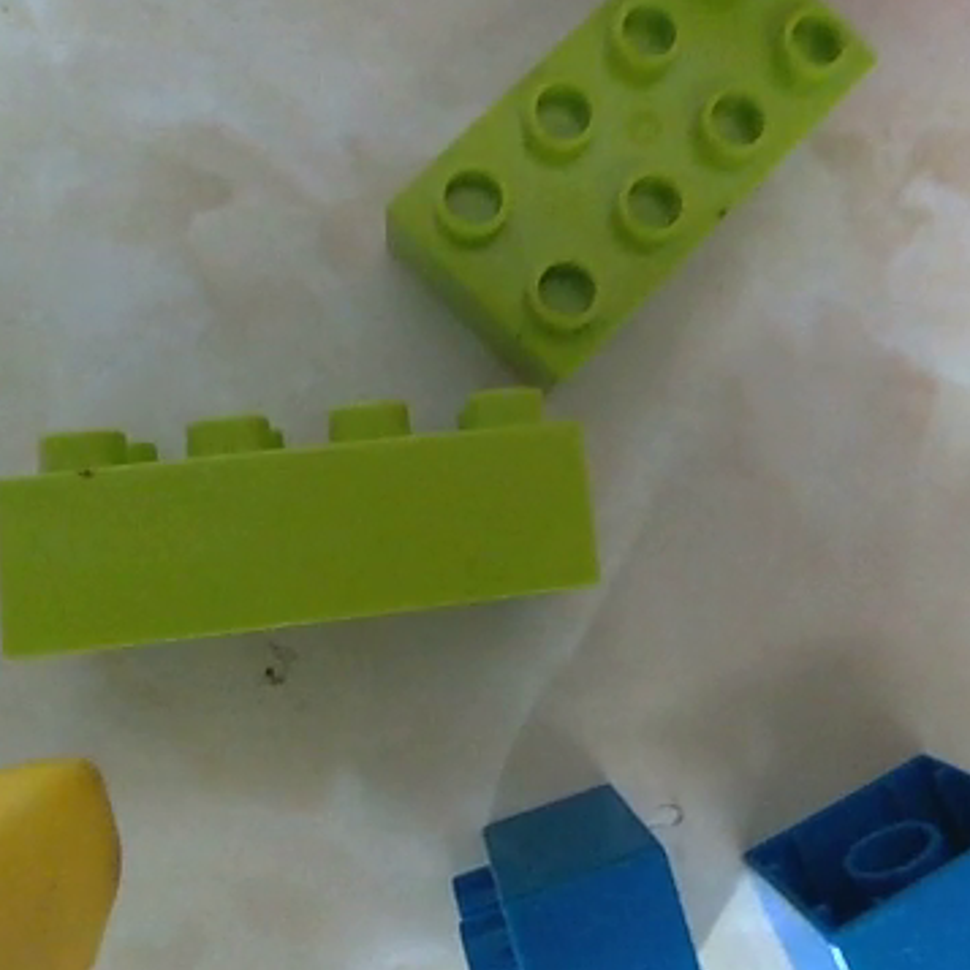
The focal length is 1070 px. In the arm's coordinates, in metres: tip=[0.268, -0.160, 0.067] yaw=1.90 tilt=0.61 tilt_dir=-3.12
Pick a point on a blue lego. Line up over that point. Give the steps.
Blue lego: pixel (574, 925)
Spot straight below the gripper: (496, 724)
Error right in the picture ~ 0.005 m
Error up in the picture ~ -0.017 m
Picture right, in the arm's axes = (cos(yaw), sin(yaw)) = (cos(1.90), sin(1.90)) = (-0.323, 0.946)
Picture up, in the arm's axes = (-sin(yaw), cos(yaw)) = (-0.946, -0.323)
Move = error right * picture right + error up * picture up = 0.005 * (-0.323, 0.946) + (-0.017) * (-0.946, -0.323) = (0.014, 0.010) m
New position = tip + move = (0.268, -0.160) + (0.014, 0.010) = (0.282, -0.150) m
Distance to move = sqrt(0.014**2 + 0.010**2) = 0.017 m
Lined up before moving (within 0.02 m)? 0.017 < 0.02, so yes
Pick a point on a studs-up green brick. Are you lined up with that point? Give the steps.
Studs-up green brick: pixel (593, 177)
Spot straight below the gripper: (496, 724)
Error right in the picture ~ 0.008 m
Error up in the picture ~ 0.071 m
Picture right, in the arm's axes = (cos(yaw), sin(yaw)) = (cos(1.90), sin(1.90)) = (-0.323, 0.946)
Picture up, in the arm's axes = (-sin(yaw), cos(yaw)) = (-0.946, -0.323)
Move = error right * picture right + error up * picture up = 0.008 * (-0.323, 0.946) + 0.071 * (-0.946, -0.323) = (-0.070, -0.015) m
New position = tip + move = (0.268, -0.160) + (-0.070, -0.015) = (0.198, -0.175) m
Distance to move = sqrt((-0.070)**2 + (-0.015)**2) = 0.072 m
Lined up (within 0.02 m)? 0.072 >= 0.02, so no
